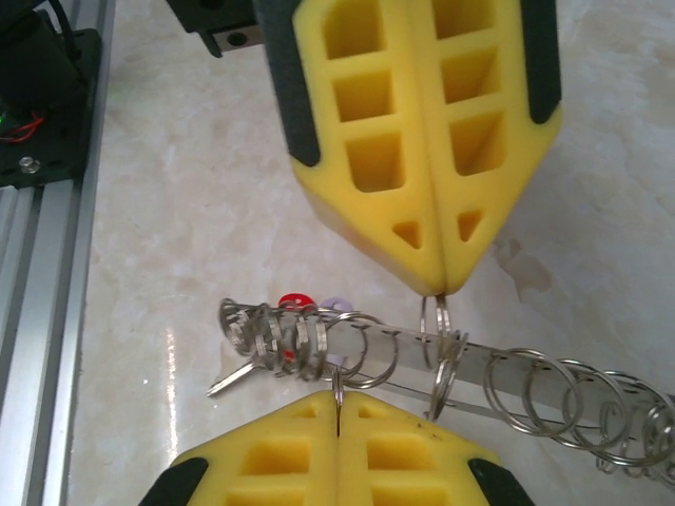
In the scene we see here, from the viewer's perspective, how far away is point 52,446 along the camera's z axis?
0.220 m

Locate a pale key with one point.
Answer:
[334,307]

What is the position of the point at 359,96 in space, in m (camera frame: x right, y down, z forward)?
(0.004, -0.030, 0.077)

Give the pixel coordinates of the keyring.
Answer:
(492, 396)

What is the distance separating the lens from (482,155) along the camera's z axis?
8.4 cm

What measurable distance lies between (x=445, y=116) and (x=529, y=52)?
0.018m

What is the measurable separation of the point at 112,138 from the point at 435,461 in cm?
36.8

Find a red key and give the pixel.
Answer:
(296, 302)

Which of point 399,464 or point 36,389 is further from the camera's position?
point 36,389

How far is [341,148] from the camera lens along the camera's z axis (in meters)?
0.075

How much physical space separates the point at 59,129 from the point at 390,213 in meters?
0.366

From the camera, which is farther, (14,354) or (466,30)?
(14,354)

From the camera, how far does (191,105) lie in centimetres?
35.9

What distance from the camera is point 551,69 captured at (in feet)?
0.241

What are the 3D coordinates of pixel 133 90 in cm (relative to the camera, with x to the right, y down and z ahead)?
(-18.6, -15.2, 37.4)

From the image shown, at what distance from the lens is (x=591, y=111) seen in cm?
33.4

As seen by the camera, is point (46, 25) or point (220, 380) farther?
point (46, 25)

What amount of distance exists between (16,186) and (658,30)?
57.6 centimetres

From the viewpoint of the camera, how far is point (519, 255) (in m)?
0.268

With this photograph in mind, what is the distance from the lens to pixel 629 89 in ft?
1.134
